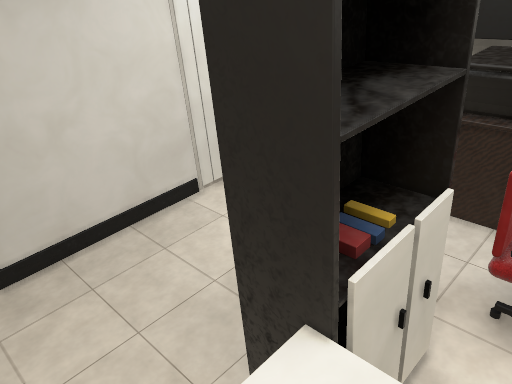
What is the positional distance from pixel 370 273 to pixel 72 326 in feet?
6.09

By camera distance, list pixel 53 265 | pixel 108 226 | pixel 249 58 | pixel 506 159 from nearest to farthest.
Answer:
pixel 249 58
pixel 506 159
pixel 53 265
pixel 108 226

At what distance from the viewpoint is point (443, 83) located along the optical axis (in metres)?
1.25

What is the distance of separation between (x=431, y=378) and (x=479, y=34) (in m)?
2.46

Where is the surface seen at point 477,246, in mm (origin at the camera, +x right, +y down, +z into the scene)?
(1426, 351, 2660)

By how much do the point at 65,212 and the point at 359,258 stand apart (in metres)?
2.25

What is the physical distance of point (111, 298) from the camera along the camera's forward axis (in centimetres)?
251.7

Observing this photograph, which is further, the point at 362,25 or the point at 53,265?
the point at 53,265

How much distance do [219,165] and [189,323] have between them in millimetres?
1767

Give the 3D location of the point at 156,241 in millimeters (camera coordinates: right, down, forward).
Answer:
(-728, 362, 3025)

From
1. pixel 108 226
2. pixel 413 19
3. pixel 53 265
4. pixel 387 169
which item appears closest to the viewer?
pixel 413 19

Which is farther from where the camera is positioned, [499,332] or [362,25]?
[499,332]

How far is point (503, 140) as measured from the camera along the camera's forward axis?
253.7cm

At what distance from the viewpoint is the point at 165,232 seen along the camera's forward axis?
10.243 ft

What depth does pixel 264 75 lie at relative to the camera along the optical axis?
38.47 inches

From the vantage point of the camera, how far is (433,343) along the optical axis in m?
2.03

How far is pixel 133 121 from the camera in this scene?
9.968ft

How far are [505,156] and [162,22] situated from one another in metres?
2.48

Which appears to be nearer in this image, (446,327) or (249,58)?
(249,58)

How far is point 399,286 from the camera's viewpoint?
4.614 ft

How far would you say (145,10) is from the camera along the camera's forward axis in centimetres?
286.7

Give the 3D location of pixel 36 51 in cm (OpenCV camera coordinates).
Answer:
(-130.5, -83.5, 245.7)

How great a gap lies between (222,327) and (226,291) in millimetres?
284
